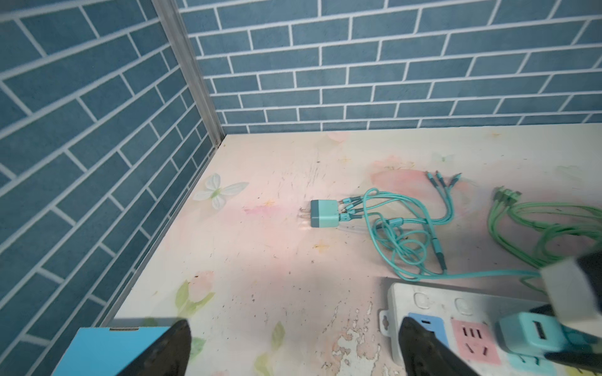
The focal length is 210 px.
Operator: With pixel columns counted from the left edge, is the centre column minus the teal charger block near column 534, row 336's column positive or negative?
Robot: negative
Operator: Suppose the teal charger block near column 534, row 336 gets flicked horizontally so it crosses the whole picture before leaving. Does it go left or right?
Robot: left
